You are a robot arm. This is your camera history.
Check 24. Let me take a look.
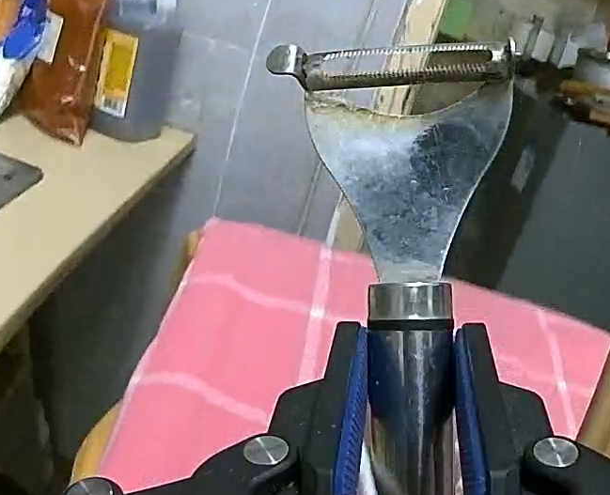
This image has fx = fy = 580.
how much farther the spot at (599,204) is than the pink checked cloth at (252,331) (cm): 68.4
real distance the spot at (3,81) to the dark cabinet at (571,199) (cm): 101.8
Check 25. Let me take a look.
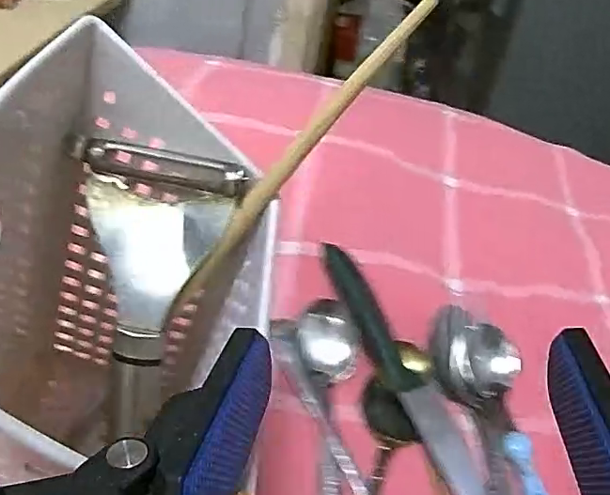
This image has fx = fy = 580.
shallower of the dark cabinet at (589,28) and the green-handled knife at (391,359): green-handled knife
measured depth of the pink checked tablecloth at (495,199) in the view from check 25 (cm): 41.7
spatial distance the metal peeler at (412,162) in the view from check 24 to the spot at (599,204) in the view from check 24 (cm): 109.8
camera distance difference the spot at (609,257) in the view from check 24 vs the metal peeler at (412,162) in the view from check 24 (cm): 99.0
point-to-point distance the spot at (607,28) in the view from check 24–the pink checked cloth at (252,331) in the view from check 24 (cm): 188.1
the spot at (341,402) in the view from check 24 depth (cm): 9.6
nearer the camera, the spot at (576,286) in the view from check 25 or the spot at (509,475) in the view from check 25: spot at (509,475) in the view from check 25
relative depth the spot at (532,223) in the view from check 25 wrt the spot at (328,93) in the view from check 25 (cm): -6.7
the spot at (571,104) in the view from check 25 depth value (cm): 106.5
